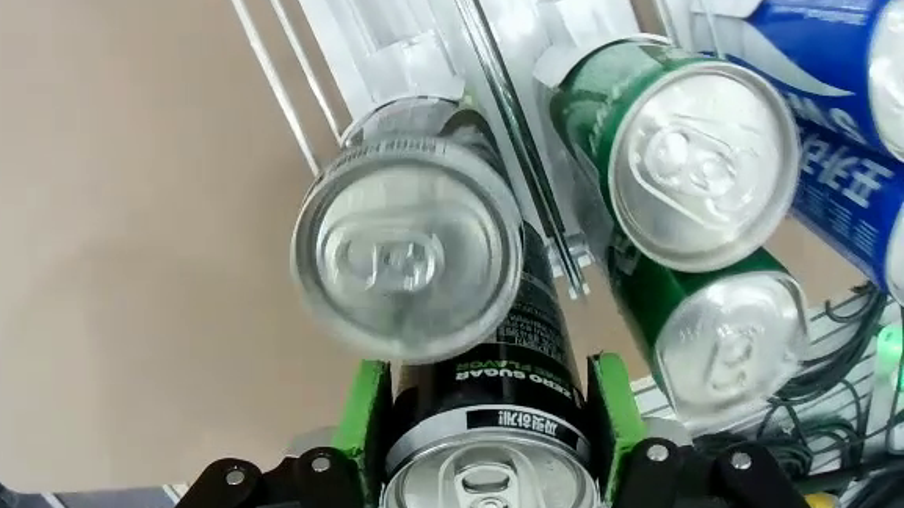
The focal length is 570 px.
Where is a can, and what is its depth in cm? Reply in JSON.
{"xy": [491, 486], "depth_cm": 11.3}
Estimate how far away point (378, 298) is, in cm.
13.4
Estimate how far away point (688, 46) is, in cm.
22.9
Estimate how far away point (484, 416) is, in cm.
11.2
